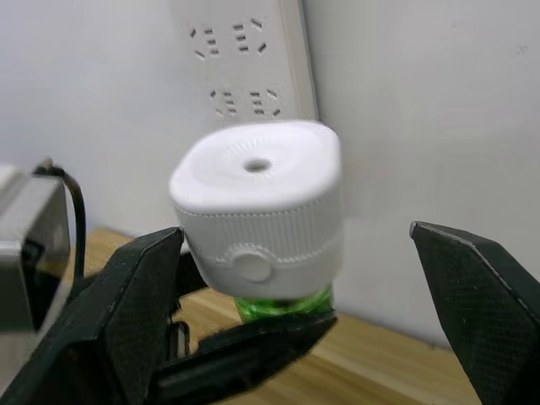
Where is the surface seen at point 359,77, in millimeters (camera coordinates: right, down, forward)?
(55, -76, 202)

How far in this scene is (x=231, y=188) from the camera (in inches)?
3.54

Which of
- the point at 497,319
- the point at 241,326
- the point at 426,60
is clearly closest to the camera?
the point at 497,319

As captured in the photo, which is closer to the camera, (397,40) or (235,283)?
(235,283)

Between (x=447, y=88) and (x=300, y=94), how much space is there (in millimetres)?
82

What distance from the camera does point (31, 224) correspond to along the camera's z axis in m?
0.09

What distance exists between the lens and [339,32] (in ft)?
0.63

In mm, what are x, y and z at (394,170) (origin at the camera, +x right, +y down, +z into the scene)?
(85, -21, 225)

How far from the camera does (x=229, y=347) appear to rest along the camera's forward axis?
109 mm

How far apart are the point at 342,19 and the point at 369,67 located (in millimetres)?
31

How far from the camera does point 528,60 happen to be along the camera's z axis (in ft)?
0.51

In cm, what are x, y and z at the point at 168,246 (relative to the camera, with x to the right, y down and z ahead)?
(-2.8, 1.2, 8.9)

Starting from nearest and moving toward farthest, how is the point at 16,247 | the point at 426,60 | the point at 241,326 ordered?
the point at 16,247 → the point at 241,326 → the point at 426,60

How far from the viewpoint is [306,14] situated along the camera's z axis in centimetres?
19.6

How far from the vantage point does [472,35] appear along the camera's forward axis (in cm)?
16.0

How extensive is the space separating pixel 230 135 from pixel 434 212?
0.559 ft

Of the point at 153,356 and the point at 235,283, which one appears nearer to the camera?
the point at 153,356

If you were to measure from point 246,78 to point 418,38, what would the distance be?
0.333 ft

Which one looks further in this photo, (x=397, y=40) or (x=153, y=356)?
(x=397, y=40)

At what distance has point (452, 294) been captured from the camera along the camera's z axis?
0.08 metres

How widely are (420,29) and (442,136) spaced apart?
62 mm

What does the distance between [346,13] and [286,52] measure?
40mm

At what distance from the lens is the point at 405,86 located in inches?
7.51
